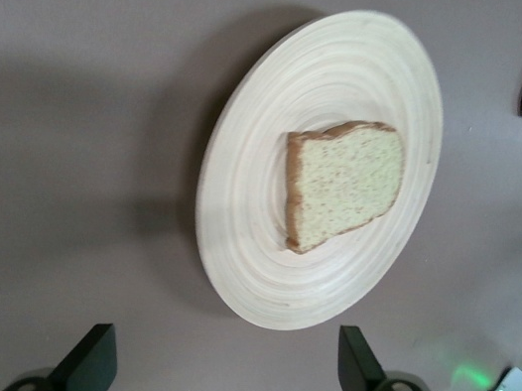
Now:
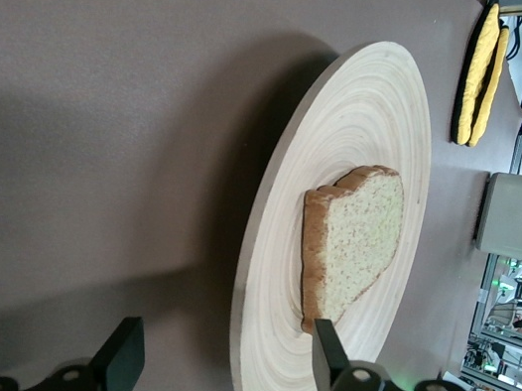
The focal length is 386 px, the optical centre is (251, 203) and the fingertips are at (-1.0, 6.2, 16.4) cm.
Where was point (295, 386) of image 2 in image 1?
[273, 286]
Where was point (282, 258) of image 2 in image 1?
[262, 180]
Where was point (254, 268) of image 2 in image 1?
[220, 177]
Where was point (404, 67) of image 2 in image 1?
[393, 34]
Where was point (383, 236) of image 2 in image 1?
[377, 185]
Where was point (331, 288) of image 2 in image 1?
[310, 214]
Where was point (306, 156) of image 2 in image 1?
[283, 102]
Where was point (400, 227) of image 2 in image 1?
[400, 181]
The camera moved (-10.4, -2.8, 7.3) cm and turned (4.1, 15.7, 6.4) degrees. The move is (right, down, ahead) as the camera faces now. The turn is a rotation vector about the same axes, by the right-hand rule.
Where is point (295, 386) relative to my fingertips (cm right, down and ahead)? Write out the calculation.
Same point in image 1: (273, 286)
Lens distortion: small
Without the rotation = (273, 286) rotated by (-4.1, -15.7, -6.4) degrees = (177, 320)
Parallax in x = 177 - 295 = -118 px
Pixels from centre = 177 - 251 = -74 px
Depth = (focal length * move right - pixels from centre * move ahead) / parallax = (386 * (-10.4) - (-74) * 7.3) / (-118) = (-4014.4 - (-540.2)) / (-118) = -3474.2 / (-118) = 29.4 cm
Right of the camera = (x - centre x) * depth / focal length = (295 - 251) * 29.4 / 386 = 3.4 cm
Down from the camera = (y - centre y) * depth / focal length = (386 - 203) * 29.4 / 386 = 13.9 cm
Offset = (right, down, depth) - fingertips = (3.4, 13.9, 29.4) - (-1.0, 6.2, 16.4) = (4.4, 7.7, 13.0) cm
Between the fingers? no
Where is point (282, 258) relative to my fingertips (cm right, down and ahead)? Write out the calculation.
Same point in image 1: (262, 180)
Lens distortion: small
Without the rotation = (262, 180) rotated by (-4.1, -15.7, -6.4) degrees = (153, 212)
Parallax in x = 153 - 282 = -129 px
Pixels from centre = 153 - 251 = -98 px
Depth = (focal length * move right - pixels from centre * move ahead) / parallax = (386 * (-10.4) - (-98) * 7.3) / (-129) = (-4014.4 - (-715.4)) / (-129) = -3299 / (-129) = 25.6 cm
Right of the camera = (x - centre x) * depth / focal length = (282 - 251) * 25.6 / 386 = 2.1 cm
Down from the camera = (y - centre y) * depth / focal length = (258 - 203) * 25.6 / 386 = 3.6 cm
Offset = (right, down, depth) - fingertips = (2.1, 3.6, 25.6) - (-1.0, 6.2, 16.4) = (3.1, -2.6, 9.2) cm
Between the fingers? no
